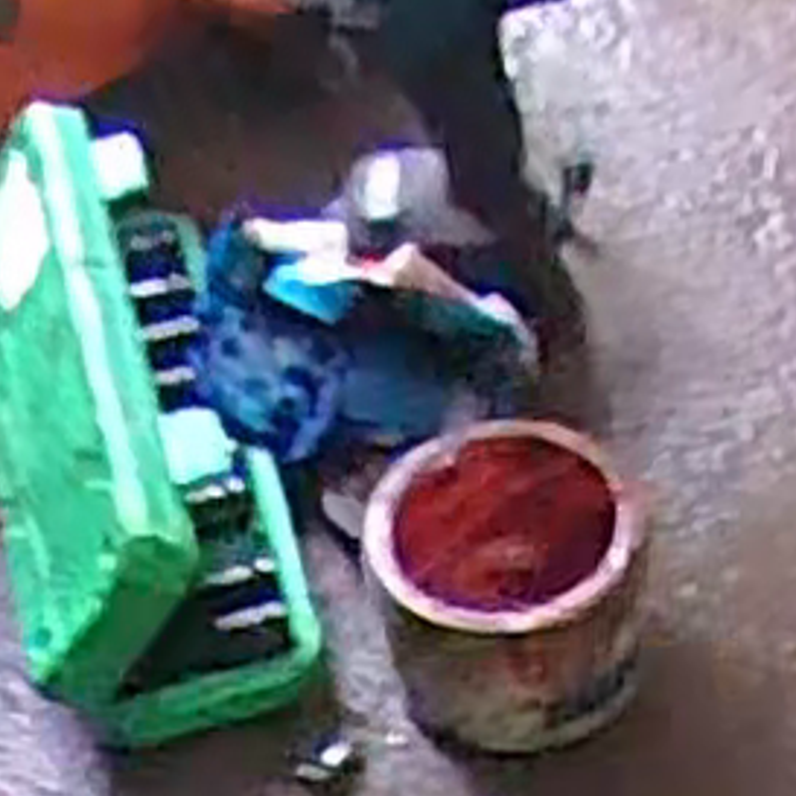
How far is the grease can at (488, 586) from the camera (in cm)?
77.9
